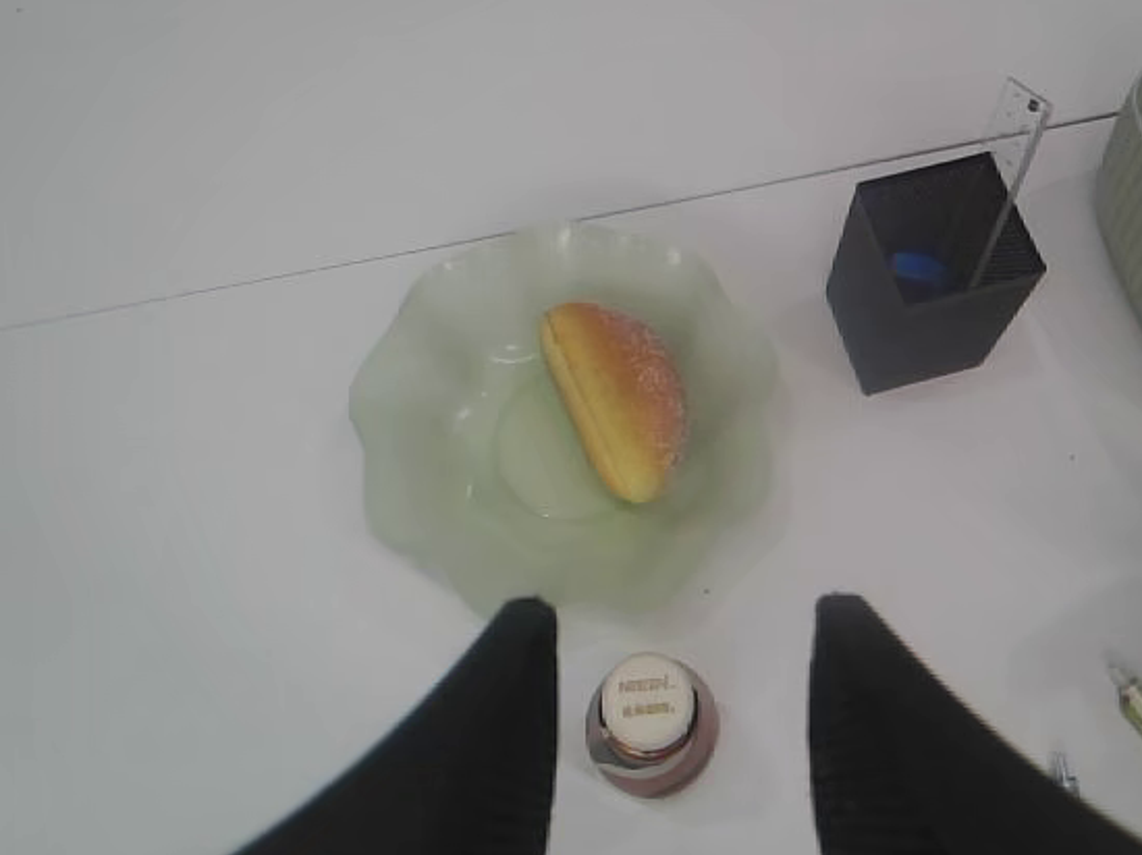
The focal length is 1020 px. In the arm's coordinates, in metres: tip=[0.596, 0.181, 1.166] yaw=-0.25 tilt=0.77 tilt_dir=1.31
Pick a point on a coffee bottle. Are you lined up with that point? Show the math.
Coffee bottle: pixel (650, 723)
Where the gripper would land if lowered vertically: (667, 790)
Gap right in the picture ≈ -0.007 m
Gap up in the picture ≈ 0.018 m
Picture right, in the arm's axes = (cos(yaw), sin(yaw)) = (cos(-0.25), sin(-0.25)) = (0.969, -0.247)
Picture up, in the arm's axes = (-sin(yaw), cos(yaw)) = (0.247, 0.969)
Move = gap right × picture right + gap up × picture up = -0.007 × (0.969, -0.247) + 0.018 × (0.247, 0.969) = (-0.002, 0.019) m
Target = tip + move = (0.596, 0.181) + (-0.002, 0.019) = (0.594, 0.200) m
Length of the move = √((-0.002)² + 0.019²) = 0.019 m
Lined up (within 0.02 m)? 0.019 < 0.02, so yes
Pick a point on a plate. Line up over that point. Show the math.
Plate: pixel (416, 436)
Where the gripper would land if lowered vertically: (667, 790)
Gap right in the picture ≈ -0.132 m
Gap up in the picture ≈ 0.172 m
Picture right, in the arm's axes = (cos(yaw), sin(yaw)) = (cos(-0.25), sin(-0.25)) = (0.969, -0.247)
Picture up, in the arm's axes = (-sin(yaw), cos(yaw)) = (0.247, 0.969)
Move = gap right × picture right + gap up × picture up = -0.132 × (0.969, -0.247) + 0.172 × (0.247, 0.969) = (-0.085, 0.199) m
Target = tip + move = (0.596, 0.181) + (-0.085, 0.199) = (0.511, 0.380) m
Length of the move = √((-0.085)² + 0.199²) = 0.216 m
Already lined up (within 0.02 m)? 0.216 ≥ 0.02, so no
